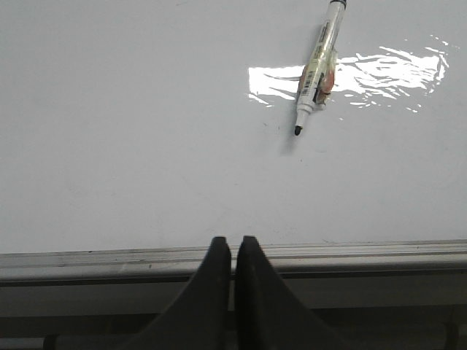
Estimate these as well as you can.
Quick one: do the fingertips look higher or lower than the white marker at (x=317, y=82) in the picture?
lower
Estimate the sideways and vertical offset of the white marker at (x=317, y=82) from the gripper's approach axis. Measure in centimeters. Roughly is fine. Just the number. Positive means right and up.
[7, 3]
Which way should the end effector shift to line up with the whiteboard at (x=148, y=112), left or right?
left
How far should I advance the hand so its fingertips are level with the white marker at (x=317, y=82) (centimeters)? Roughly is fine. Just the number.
21
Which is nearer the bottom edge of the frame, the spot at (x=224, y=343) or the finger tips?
the spot at (x=224, y=343)
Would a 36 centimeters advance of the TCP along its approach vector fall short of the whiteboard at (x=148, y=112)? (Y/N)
N
